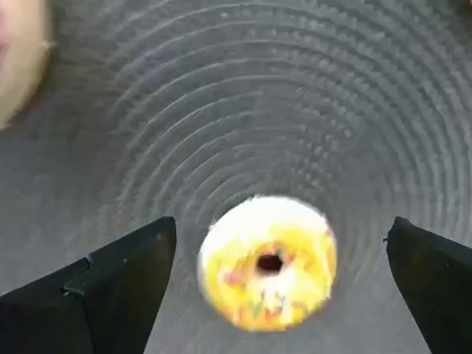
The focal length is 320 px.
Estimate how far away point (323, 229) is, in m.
0.10
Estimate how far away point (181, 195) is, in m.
0.11
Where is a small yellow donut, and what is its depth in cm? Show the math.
Position in the image: (266, 263)
Edge pixels: (199, 264), (335, 264)
Span in pixels = 335 - 199 = 136 px
Real span ≈ 4.3 cm
Distance = focal length · real span / span in pixels = 320 · 4.3 / 136 = 10.1 cm
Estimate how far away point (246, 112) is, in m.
0.11
